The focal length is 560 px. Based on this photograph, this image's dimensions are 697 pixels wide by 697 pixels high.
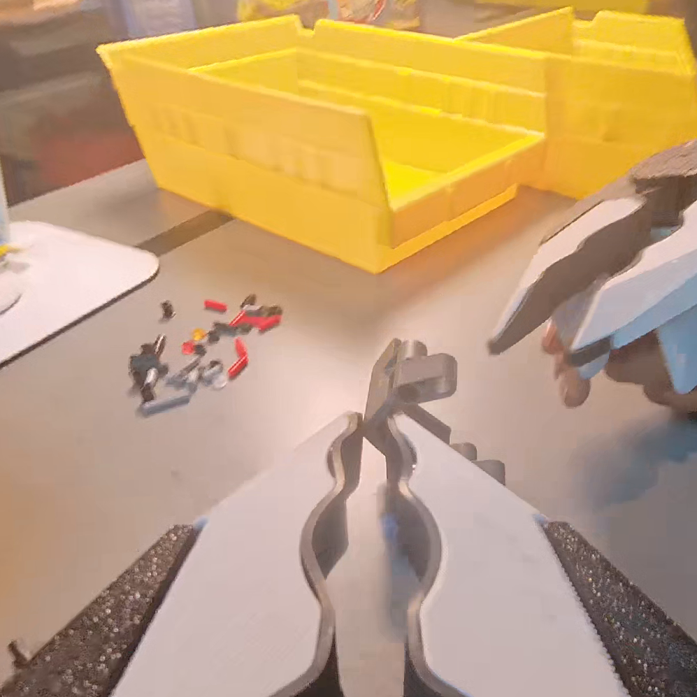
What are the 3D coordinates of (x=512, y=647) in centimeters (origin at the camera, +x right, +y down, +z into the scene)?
(2.2, 4.0, 6.6)

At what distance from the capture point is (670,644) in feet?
0.215

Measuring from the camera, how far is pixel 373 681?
17.3 centimetres

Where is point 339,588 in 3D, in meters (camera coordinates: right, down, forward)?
(-0.003, 0.096, 0.206)

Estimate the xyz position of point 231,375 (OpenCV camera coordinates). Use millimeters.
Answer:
(-63, 20, 324)

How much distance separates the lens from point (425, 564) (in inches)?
3.77

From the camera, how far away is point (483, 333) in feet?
1.164

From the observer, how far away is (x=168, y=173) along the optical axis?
1.800 feet

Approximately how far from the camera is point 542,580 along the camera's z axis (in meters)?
0.078

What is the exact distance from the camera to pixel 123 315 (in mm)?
387

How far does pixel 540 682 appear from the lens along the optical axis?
6.1cm

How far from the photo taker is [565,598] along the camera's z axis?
0.074 metres
